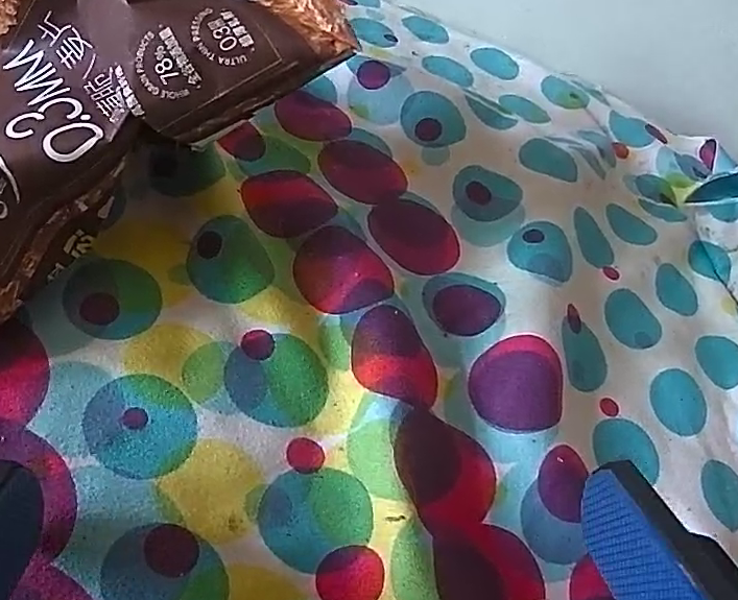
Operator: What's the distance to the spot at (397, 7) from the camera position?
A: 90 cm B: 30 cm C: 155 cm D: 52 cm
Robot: B
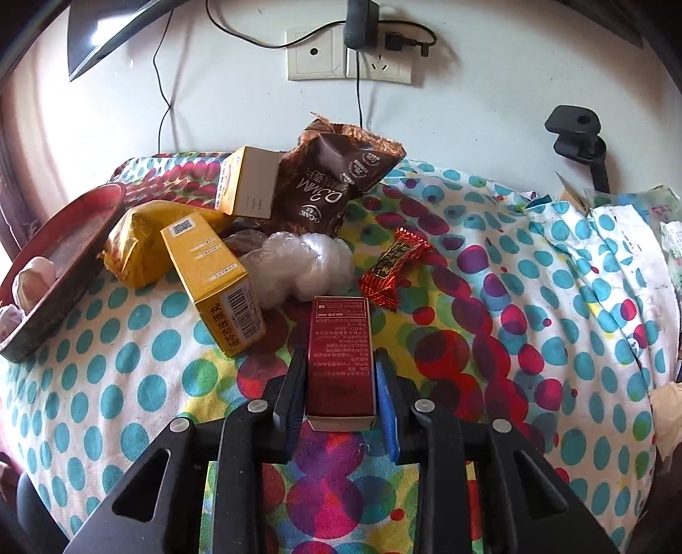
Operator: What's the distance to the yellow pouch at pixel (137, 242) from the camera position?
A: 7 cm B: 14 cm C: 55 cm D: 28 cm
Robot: B
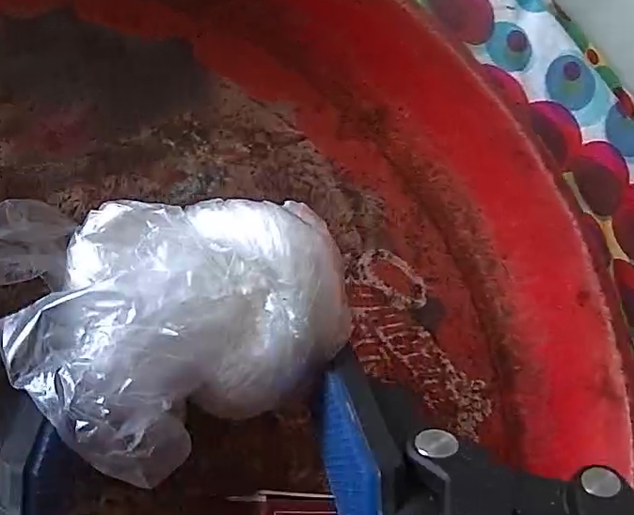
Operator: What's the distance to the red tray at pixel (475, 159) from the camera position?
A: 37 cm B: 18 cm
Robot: B
